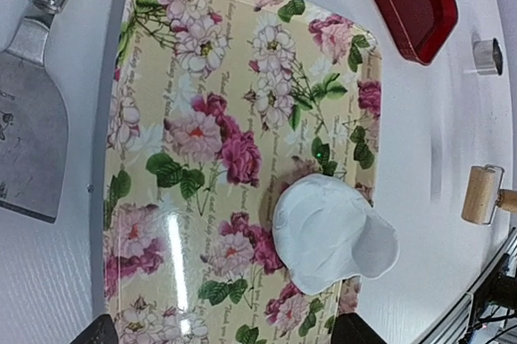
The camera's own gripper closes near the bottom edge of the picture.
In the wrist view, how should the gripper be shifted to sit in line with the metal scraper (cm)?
Left: 10.9 centimetres; up: 3.9 centimetres.
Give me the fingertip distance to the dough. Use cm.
Approx. 16.2 centimetres.
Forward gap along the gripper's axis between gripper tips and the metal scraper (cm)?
Approx. 6.4 centimetres.
